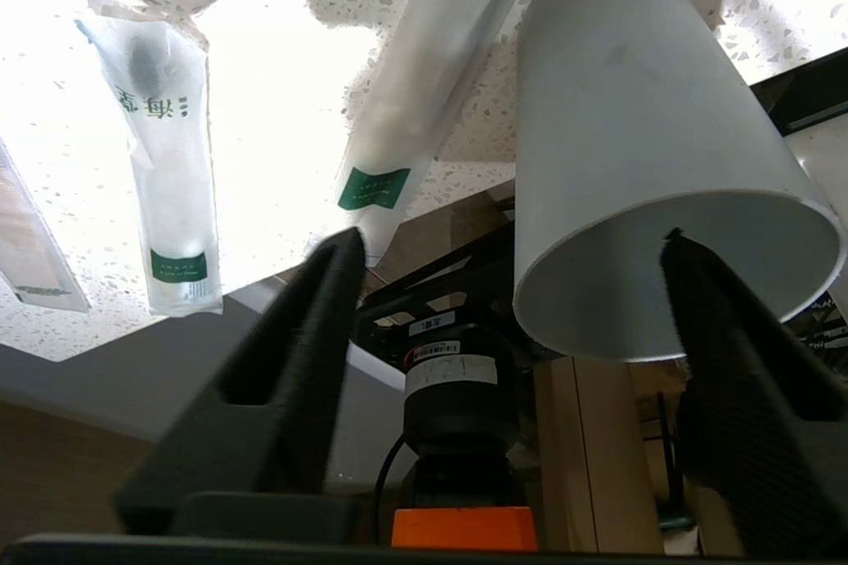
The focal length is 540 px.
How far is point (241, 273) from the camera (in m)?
0.315
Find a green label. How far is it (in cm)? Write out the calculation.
Pixel: (371, 190)
Edges: (344, 189), (402, 190)
Size in pixels = √((402 - 344)² + (190 - 189)²) = 58 px
True size ≈ 2.6 cm
Depth = focal length × true size / size in pixels = 540 × 2.6 / 58 = 24.2 cm
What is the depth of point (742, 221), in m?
0.157
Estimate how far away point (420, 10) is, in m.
0.174
